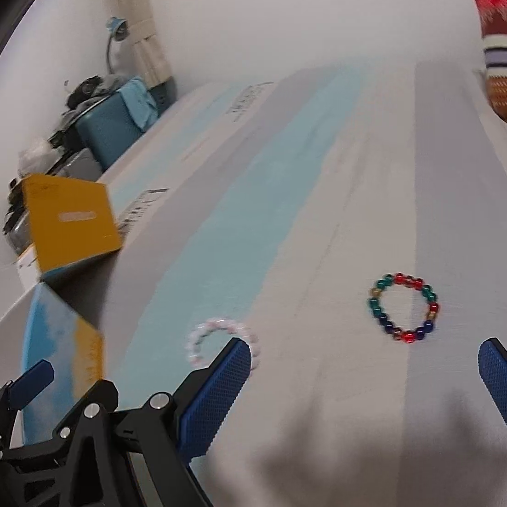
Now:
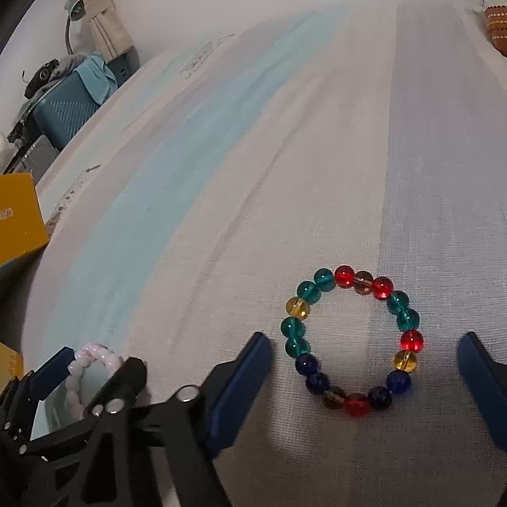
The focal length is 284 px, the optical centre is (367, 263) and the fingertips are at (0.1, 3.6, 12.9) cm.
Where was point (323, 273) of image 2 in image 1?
[387, 276]
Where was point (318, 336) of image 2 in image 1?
[386, 308]
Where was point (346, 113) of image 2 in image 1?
[386, 176]
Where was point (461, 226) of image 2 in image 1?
[461, 256]
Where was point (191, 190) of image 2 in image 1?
[282, 224]
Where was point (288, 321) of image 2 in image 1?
[372, 300]
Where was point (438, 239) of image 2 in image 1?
[447, 262]
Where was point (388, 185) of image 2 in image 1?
[418, 230]
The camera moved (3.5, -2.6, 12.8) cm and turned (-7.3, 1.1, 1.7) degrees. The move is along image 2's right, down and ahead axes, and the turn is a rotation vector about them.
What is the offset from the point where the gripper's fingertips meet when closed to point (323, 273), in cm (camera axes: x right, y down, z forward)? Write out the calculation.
Same point in image 1: (387, 276)
Lens distortion: small
With the camera's turn undone = (387, 276) rotated by (7.3, -1.1, -1.7) degrees = (381, 239)
Shift in x = 381 - 323 = 58 px
Pixels from centre = 381 - 367 = 14 px
Depth = (focal length * move right - pixels from centre * move ahead) / shift = (284 * 3.5 - 14 * 12.8) / 58 = (994 - 179.2) / 58 = 814.8 / 58 = 14.0 cm
Right of the camera = (x - centre x) * depth / focal length = (323 - 367) * 14.0 / 284 = -2.2 cm
Down from the camera = (y - centre y) * depth / focal length = (273 - 263) * 14.0 / 284 = 0.5 cm
Offset = (right, down, depth) - fingertips = (-2.2, 0.5, 14.0) - (0.1, 3.6, 12.9) = (-2.3, -3.1, 1.1) cm
Would the fingertips close on that exact spot? no
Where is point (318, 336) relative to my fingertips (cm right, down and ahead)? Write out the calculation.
Same point in image 1: (386, 308)
Lens distortion: small
With the camera's turn undone = (386, 308) rotated by (7.3, -1.1, -1.7) degrees = (381, 271)
Shift in y = 271 - 336 = -65 px
Pixels from centre = 271 - 263 = 8 px
Depth = (focal length * move down - pixels from centre * move ahead) / shift = (284 * (-2.6) - 8 * 12.8) / (-65) = (-738.4 - 102.4) / (-65) = -840.8 / (-65) = 12.9 cm
Right of the camera = (x - centre x) * depth / focal length = (318 - 367) * 12.9 / 284 = -2.2 cm
Down from the camera = (y - centre y) * depth / focal length = (336 - 263) * 12.9 / 284 = 3.3 cm
Offset = (right, down, depth) - fingertips = (-2.2, 3.3, 12.9) - (0.1, 3.6, 12.9) = (-2.3, -0.3, 0.0) cm
Would the fingertips close on that exact spot? maybe
